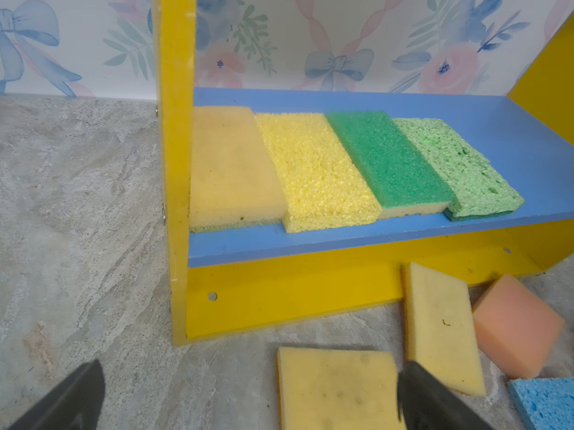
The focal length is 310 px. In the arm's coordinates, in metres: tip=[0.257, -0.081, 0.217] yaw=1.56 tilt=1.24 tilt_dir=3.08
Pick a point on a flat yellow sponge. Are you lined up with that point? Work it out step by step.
Flat yellow sponge: pixel (338, 395)
Where the gripper would land, going straight down: below the picture
Gap right in the picture ≈ 0.112 m
Gap up in the picture ≈ 0.046 m
Picture right, in the arm's axes = (cos(yaw), sin(yaw)) = (cos(1.56), sin(1.56)) = (0.011, 1.000)
Picture up, in the arm's axes = (-sin(yaw), cos(yaw)) = (-1.000, 0.011)
Move = gap right * picture right + gap up * picture up = 0.112 * (0.011, 1.000) + 0.046 * (-1.000, 0.011) = (-0.045, 0.113) m
Goal = tip + move = (0.257, -0.081) + (-0.045, 0.113) = (0.212, 0.032) m
Length of the move = sqrt((-0.045)^2 + 0.113^2) = 0.122 m
Lined up (within 0.02 m)? 0.122 >= 0.02, so no
